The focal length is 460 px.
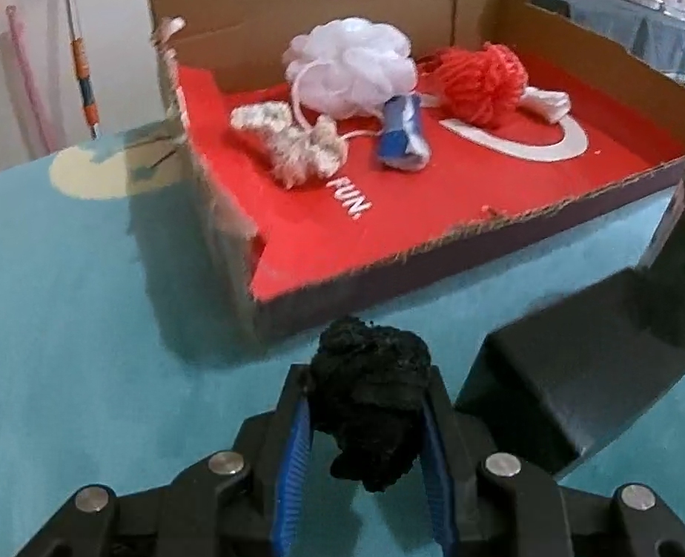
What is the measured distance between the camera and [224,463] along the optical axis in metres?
0.079

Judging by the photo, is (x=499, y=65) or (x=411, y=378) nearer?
(x=411, y=378)

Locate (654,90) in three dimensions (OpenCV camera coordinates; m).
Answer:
(0.258, -0.156, 0.289)

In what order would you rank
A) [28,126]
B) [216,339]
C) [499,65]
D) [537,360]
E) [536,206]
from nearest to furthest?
[537,360]
[216,339]
[536,206]
[499,65]
[28,126]

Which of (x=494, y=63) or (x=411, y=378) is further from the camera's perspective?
(x=494, y=63)

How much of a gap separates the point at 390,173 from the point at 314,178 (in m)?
0.047

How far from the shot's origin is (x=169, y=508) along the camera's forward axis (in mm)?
66

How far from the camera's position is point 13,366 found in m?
0.174

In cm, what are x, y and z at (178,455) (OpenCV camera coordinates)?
(-6.1, 6.6, 15.3)

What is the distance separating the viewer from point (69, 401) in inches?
6.49

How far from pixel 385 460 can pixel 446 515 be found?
0.033 meters

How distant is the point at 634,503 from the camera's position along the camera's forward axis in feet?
0.196

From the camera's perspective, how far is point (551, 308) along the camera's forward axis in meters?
0.118

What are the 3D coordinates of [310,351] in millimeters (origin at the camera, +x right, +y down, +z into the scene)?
(-13, 30, 186)

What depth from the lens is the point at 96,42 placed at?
3.100ft

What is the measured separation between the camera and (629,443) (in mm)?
153

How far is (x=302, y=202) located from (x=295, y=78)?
0.342 ft

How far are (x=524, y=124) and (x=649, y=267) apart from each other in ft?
0.654

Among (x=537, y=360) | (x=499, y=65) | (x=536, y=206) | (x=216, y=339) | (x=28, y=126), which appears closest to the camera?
(x=537, y=360)

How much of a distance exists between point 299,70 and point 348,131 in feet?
0.184

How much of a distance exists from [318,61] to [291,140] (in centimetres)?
8.0

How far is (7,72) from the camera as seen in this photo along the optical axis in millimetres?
859

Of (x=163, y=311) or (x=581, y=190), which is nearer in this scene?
(x=163, y=311)
